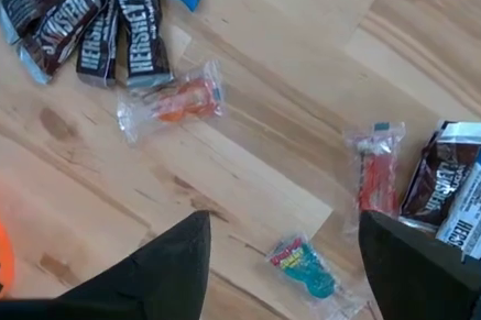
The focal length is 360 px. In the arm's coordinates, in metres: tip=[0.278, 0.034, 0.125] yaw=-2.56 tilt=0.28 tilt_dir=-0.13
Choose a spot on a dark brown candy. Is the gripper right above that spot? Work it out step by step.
Dark brown candy: pixel (45, 50)
Where the gripper would land: (316, 156)
Offset right in the image ≈ -0.185 m
Offset up in the image ≈ 0.071 m
Image right, in the arm's axes = (cos(yaw), sin(yaw)) = (cos(-2.56), sin(-2.56)) = (-0.836, -0.549)
Image up, in the arm's axes = (-sin(yaw), cos(yaw)) = (0.549, -0.836)
Move = offset right * image right + offset up * image up = -0.185 * (-0.836, -0.549) + 0.071 * (0.549, -0.836) = (0.194, 0.042) m
Goal = tip + move = (0.278, 0.034) + (0.194, 0.042) = (0.472, 0.076) m
Length of the move = sqrt(0.194^2 + 0.042^2) = 0.198 m
Lined up (within 0.02 m)? 0.198 >= 0.02, so no
